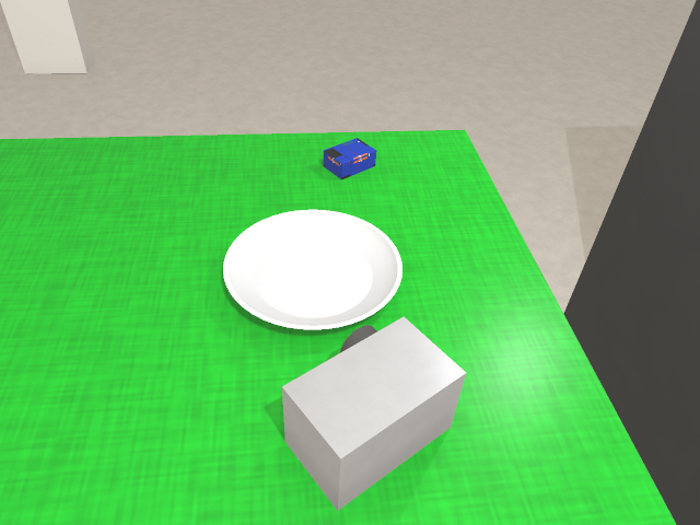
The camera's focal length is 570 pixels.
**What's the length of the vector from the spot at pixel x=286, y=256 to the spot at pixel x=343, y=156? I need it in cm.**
Approx. 18 cm

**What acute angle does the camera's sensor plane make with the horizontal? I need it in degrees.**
Approx. 48°

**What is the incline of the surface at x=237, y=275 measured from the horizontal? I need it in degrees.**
Approx. 34°

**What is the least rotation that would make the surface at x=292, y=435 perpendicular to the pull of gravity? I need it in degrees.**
Approx. 90°

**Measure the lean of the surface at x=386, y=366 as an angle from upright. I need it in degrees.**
Approx. 90°

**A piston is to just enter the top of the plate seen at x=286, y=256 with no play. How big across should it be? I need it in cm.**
Approx. 17 cm

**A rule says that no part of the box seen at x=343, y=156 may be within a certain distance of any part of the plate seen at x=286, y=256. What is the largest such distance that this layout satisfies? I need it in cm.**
Approx. 9 cm

